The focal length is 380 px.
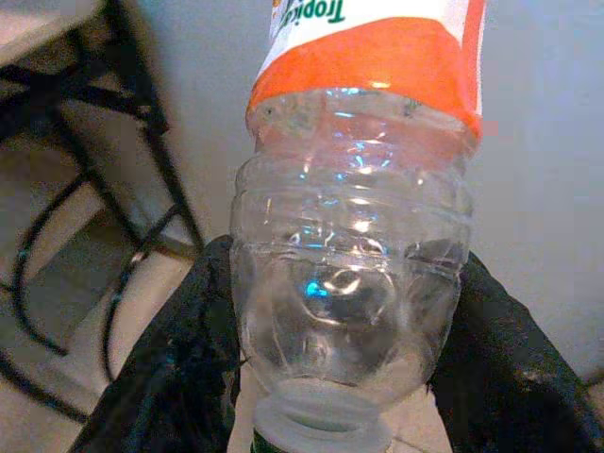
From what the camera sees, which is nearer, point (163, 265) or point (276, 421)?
point (276, 421)

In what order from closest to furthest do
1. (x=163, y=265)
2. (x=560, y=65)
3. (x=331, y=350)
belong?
(x=331, y=350) → (x=560, y=65) → (x=163, y=265)

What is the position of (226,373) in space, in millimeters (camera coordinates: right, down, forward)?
(-15, 29, 73)

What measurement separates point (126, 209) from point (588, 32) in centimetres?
84.3

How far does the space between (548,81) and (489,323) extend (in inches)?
14.35

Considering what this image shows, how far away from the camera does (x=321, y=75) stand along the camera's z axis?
6.9 centimetres

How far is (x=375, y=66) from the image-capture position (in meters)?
0.067

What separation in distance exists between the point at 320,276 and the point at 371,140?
0.026 metres

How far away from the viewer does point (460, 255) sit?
0.067 meters

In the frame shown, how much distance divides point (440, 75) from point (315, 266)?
42 millimetres

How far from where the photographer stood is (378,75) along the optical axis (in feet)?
0.218

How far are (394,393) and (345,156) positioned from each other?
43 mm

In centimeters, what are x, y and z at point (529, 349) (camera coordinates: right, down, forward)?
(3.6, 2.0, 6.0)

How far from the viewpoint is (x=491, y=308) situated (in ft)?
0.221

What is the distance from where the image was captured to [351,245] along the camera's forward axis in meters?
0.065

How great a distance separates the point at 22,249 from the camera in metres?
0.597

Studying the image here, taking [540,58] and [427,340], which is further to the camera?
[540,58]

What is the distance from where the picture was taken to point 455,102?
0.071m

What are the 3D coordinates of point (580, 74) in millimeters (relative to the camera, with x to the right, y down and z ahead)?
(240, -129, 326)

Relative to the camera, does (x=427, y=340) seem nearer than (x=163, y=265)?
Yes

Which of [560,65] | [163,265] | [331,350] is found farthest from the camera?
[163,265]

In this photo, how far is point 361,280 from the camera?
0.064 meters

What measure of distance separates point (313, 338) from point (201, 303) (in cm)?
2.2
